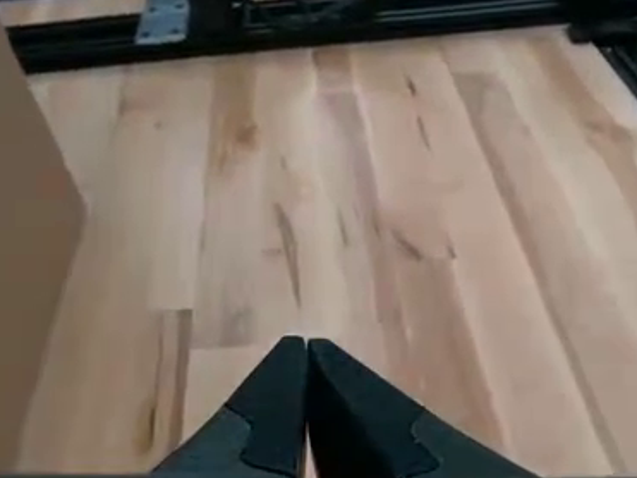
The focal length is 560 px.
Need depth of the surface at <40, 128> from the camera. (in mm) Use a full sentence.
In this image, the depth of the surface at <40, 128> is roughly 347 mm.
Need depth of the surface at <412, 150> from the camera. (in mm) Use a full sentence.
In this image, the depth of the surface at <412, 150> is roughly 470 mm.
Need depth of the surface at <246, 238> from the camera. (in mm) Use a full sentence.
In this image, the depth of the surface at <246, 238> is roughly 402 mm.
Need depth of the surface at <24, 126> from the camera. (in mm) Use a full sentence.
In this image, the depth of the surface at <24, 126> is roughly 321 mm.
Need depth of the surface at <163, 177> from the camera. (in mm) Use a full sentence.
In this image, the depth of the surface at <163, 177> is roughly 451 mm.
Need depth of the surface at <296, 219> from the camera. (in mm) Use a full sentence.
In this image, the depth of the surface at <296, 219> is roughly 416 mm.
